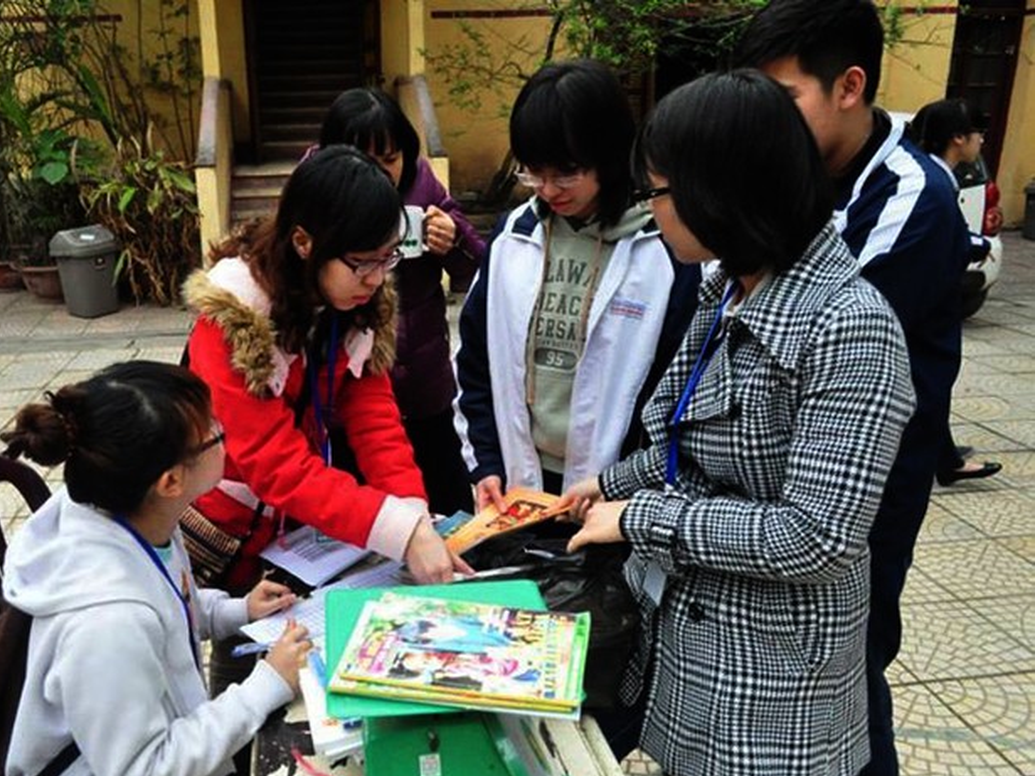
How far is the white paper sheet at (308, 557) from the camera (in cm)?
172.7
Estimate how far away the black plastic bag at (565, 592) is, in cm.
144.3
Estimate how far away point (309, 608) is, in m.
1.552
